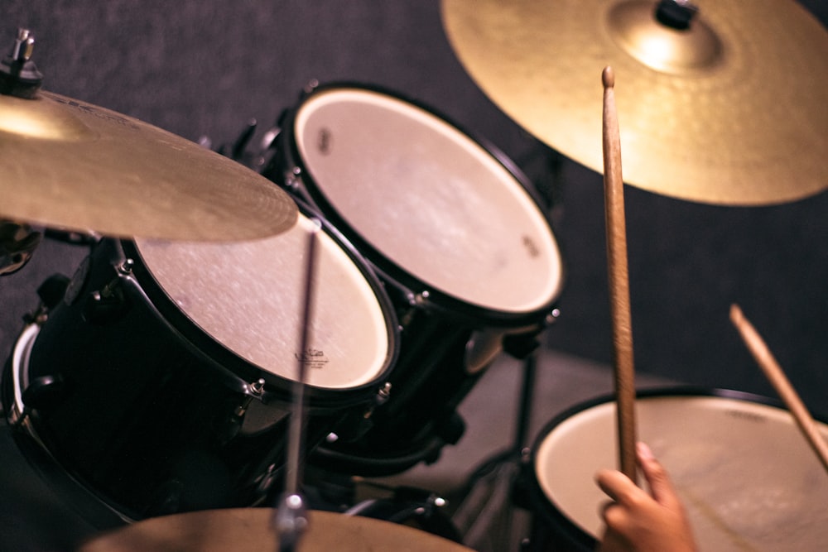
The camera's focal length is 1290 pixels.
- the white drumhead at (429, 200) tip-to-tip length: 12 in
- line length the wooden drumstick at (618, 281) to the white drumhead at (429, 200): 17 in
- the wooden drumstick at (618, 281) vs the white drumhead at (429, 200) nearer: the wooden drumstick
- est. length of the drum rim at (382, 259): 12 in
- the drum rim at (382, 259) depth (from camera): 45 in
